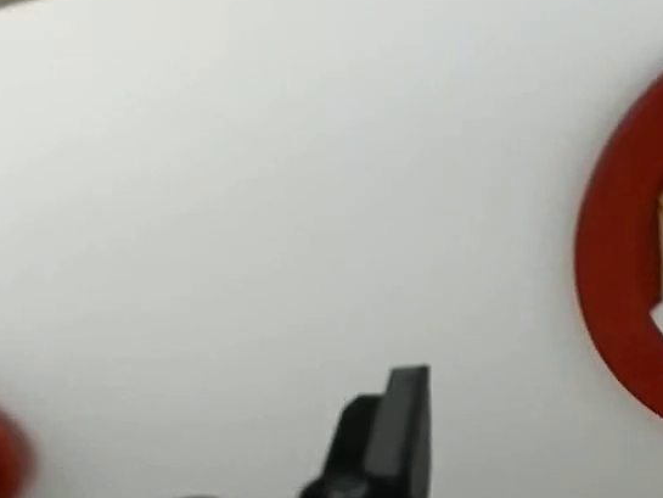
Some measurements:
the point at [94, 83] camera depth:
49 centimeters.
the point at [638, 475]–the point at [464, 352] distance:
14 centimeters.
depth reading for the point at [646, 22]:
42 centimeters.
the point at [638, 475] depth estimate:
52 centimeters.
